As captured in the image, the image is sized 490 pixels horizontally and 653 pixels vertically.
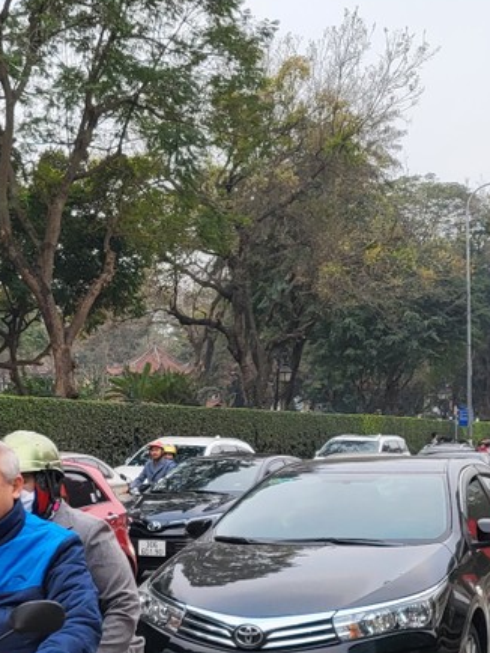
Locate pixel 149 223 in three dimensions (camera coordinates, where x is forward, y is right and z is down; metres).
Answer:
(31.01, -2.41, -2.56)

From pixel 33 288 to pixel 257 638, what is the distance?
22123mm

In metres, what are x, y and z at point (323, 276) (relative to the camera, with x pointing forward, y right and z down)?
(37.07, 2.33, -1.46)

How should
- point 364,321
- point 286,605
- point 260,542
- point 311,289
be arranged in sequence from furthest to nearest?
1. point 364,321
2. point 311,289
3. point 260,542
4. point 286,605

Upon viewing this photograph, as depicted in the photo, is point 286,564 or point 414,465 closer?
point 286,564

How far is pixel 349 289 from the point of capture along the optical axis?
38101mm

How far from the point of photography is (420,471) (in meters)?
7.73

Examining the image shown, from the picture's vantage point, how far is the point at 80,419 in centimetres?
2635

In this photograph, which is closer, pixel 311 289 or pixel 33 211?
pixel 33 211

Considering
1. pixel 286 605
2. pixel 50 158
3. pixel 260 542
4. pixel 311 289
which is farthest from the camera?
pixel 311 289

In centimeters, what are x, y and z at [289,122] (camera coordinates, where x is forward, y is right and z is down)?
(3442, 118, -554)

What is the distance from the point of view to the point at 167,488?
14.5 metres

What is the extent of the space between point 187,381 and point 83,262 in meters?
4.49

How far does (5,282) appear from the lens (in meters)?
34.5

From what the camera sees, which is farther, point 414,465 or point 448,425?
point 448,425

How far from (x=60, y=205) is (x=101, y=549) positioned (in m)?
23.9

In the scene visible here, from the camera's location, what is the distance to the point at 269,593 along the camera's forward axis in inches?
242

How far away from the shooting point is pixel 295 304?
4157cm

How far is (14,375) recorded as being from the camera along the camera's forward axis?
33.8 meters

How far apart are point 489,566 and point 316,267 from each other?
98.5 feet

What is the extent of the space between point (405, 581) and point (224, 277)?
111ft

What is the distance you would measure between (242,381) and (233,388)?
9.22 meters

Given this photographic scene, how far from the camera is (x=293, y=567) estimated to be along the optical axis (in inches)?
254
